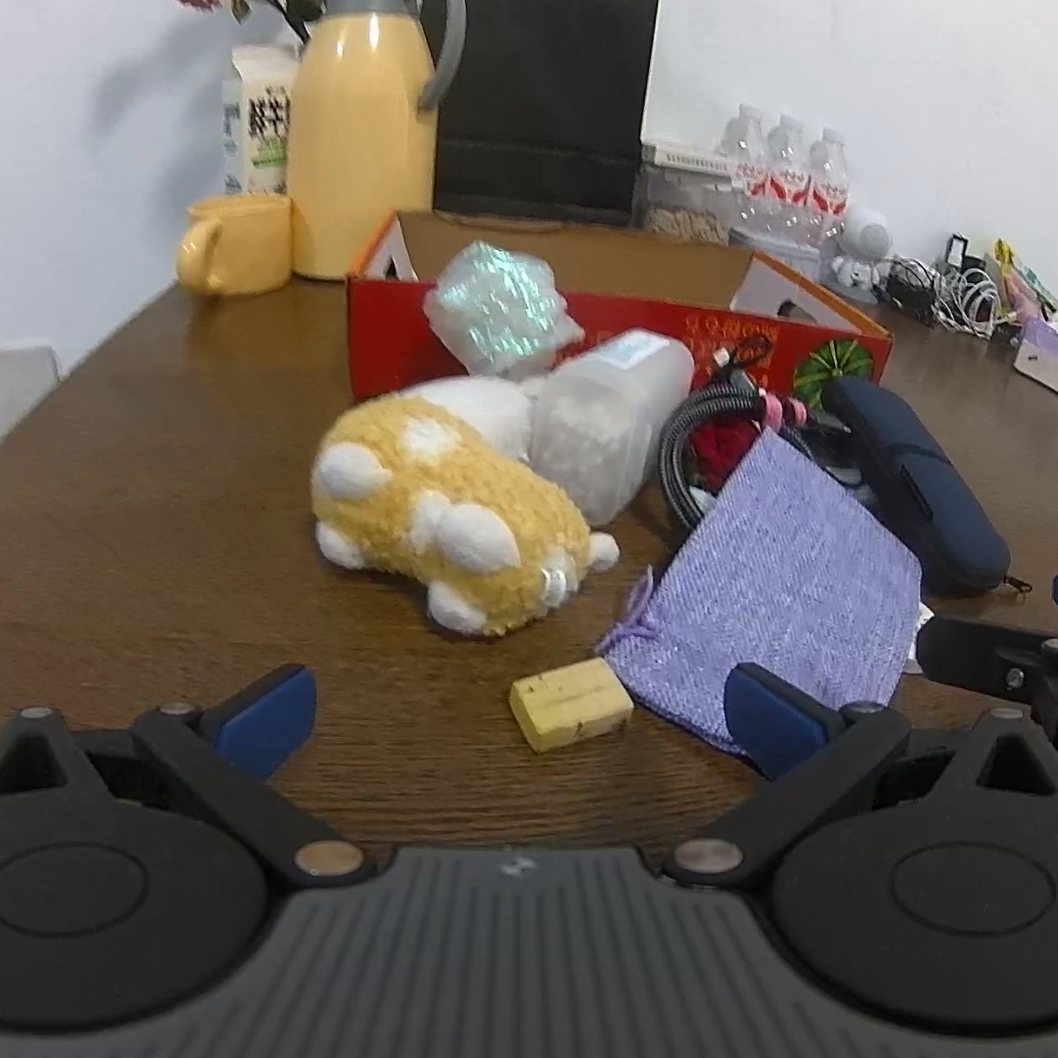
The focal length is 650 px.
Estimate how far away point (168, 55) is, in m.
0.582
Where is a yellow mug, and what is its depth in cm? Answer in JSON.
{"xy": [238, 245], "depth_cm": 47.5}
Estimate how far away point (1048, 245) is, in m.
0.782
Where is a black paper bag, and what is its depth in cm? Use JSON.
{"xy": [542, 111], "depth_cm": 59.9}
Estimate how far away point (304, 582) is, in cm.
22.8
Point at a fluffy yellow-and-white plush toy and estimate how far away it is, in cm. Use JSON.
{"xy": [417, 496], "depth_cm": 20.1}
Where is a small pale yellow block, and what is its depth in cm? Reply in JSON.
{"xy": [561, 707], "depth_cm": 18.1}
